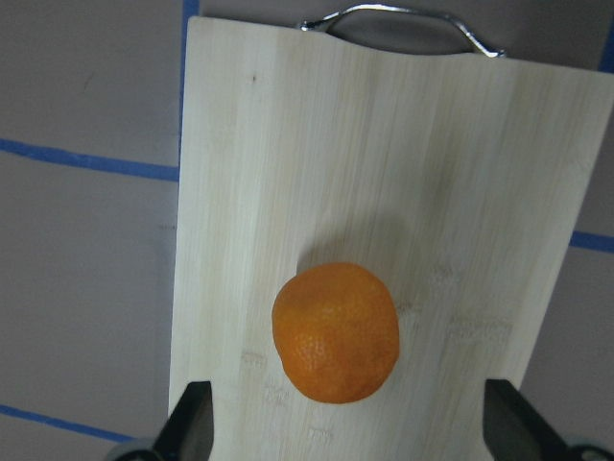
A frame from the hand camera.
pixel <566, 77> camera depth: 20.1 cm
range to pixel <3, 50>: 25.1 cm
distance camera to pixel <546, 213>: 22.3 cm
